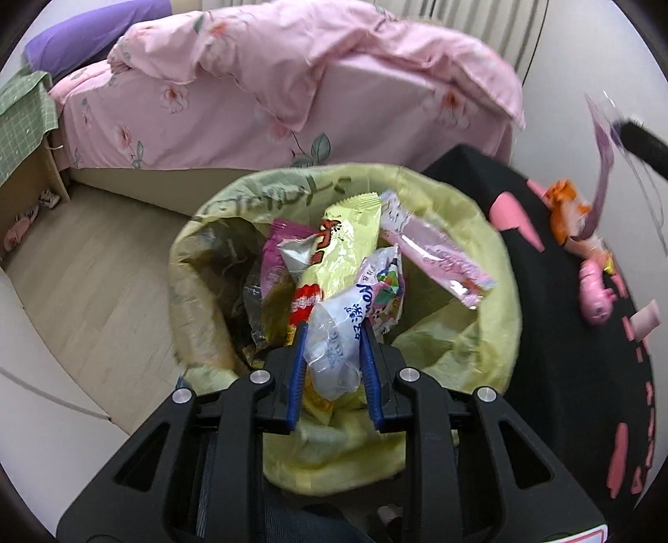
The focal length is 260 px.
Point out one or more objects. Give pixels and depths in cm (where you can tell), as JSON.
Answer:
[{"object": "clear wrapper", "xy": [338, 334]}, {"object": "yellow bag", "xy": [502, 306], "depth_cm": 14.0}, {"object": "rumpled pink floral duvet", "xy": [292, 71], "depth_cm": 32.8}]

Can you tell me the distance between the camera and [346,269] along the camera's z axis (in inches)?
5.79

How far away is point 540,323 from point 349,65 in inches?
18.23

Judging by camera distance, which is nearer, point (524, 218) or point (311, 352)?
point (311, 352)

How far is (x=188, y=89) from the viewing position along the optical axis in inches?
16.39

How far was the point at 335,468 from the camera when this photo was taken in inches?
3.93

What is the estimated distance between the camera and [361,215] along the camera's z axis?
0.574ft

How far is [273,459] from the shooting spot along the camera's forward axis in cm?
10.1

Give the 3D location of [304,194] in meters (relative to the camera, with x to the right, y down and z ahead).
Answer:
(-0.021, -0.056, 0.194)

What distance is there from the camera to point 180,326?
116mm

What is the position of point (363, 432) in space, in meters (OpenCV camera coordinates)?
(0.015, 0.076, 0.099)

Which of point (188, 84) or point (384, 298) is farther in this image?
point (188, 84)

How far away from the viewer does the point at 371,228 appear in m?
0.169

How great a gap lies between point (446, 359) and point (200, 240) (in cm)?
17.2

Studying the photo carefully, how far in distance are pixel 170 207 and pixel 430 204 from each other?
86.8cm

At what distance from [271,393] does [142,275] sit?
0.824 meters

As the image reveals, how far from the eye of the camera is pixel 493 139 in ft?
1.206

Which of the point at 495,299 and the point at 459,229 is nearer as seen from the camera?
the point at 495,299
